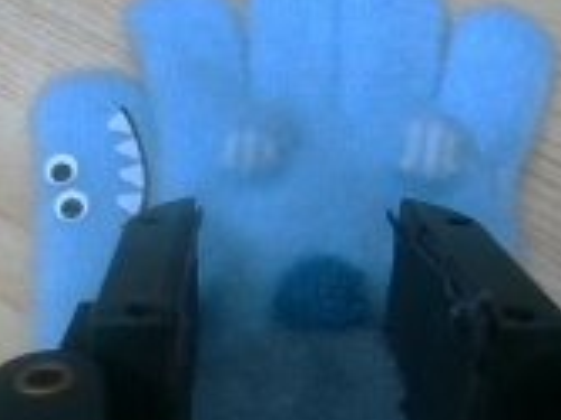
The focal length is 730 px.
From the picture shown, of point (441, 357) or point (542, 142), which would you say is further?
point (542, 142)

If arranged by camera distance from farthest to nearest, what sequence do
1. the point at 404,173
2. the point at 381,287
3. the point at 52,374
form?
the point at 404,173, the point at 381,287, the point at 52,374

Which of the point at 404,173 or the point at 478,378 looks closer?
the point at 478,378

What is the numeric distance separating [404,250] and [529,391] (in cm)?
2.3

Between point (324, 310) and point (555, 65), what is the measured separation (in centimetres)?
7.6

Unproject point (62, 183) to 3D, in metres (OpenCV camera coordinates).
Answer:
(-0.035, -0.004, 0.116)

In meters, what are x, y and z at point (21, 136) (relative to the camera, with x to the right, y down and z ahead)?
(-0.047, -0.013, 0.128)

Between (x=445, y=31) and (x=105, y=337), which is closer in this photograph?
(x=105, y=337)

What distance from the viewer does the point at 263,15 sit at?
0.133 meters

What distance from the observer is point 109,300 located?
0.073m

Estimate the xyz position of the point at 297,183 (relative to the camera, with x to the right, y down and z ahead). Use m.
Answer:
(0.002, -0.004, 0.114)

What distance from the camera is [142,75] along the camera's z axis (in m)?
0.127

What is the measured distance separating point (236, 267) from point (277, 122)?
1.09 inches

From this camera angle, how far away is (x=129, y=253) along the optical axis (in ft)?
0.271

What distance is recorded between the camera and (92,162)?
11.8 cm

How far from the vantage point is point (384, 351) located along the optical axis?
8.8 centimetres

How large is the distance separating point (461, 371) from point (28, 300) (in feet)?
0.234

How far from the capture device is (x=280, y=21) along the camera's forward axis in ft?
0.434

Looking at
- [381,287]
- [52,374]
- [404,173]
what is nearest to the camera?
[52,374]

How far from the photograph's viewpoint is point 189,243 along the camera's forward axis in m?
0.086

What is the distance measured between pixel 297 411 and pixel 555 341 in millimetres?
30

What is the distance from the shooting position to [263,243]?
108mm
